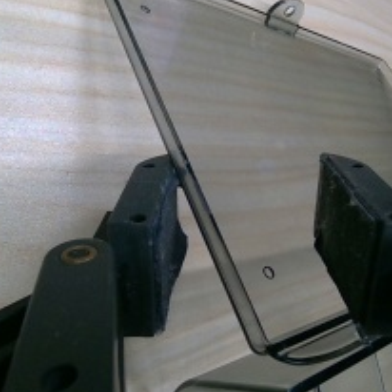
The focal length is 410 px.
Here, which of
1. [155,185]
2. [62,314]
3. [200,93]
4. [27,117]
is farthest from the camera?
[200,93]

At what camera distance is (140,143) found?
0.124 meters

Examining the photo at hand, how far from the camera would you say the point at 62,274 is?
66 millimetres

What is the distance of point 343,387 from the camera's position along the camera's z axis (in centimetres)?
15.0

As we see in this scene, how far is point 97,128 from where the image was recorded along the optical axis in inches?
4.63

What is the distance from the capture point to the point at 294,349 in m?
0.076

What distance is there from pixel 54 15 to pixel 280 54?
9.9cm

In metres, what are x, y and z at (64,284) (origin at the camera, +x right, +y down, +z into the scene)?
(-0.020, 0.013, 0.064)

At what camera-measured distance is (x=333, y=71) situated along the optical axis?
206mm

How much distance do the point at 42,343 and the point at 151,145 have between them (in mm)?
77

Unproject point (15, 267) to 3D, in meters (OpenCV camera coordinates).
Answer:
(-0.040, 0.016, 0.096)

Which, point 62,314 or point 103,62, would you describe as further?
point 103,62

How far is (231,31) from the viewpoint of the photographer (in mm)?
162

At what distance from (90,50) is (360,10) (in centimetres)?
19.9

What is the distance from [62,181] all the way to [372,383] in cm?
14.0

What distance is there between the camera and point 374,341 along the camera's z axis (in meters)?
0.083

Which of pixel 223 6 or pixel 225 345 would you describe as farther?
pixel 223 6

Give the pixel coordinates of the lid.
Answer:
[276, 117]
